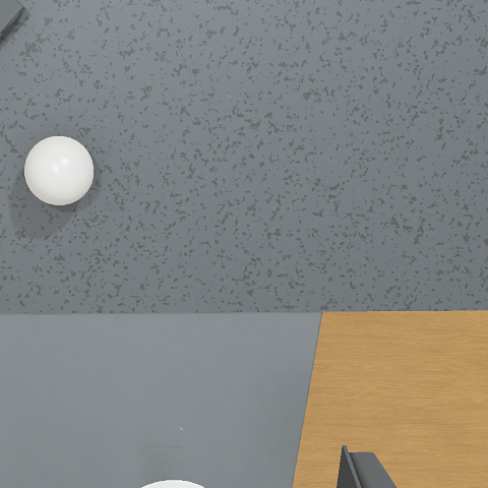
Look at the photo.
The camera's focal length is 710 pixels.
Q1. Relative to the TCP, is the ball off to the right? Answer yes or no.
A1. No.

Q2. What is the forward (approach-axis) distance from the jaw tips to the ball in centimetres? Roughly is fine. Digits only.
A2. 28

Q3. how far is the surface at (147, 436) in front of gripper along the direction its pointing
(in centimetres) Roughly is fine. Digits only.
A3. 29

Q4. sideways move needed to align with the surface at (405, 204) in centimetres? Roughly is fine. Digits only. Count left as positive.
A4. -18

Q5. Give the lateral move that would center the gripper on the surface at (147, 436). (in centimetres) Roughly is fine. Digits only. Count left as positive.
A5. -1

